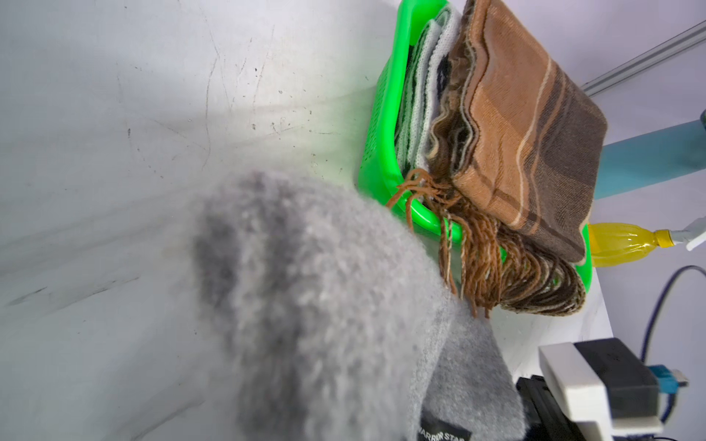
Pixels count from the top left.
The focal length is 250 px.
Please tell me whether the surface at (x=199, y=120) or the surface at (x=109, y=268) is farther from the camera. Tell me briefly. -> That would be the surface at (x=199, y=120).
What's the range from the camera to the surface at (x=131, y=239) in millimeters? Tell me briefly. -> 177 millimeters from the camera.
Figure out whether the surface at (x=564, y=278) or the surface at (x=361, y=382) is nearer the camera. Tell me briefly. -> Looks like the surface at (x=361, y=382).
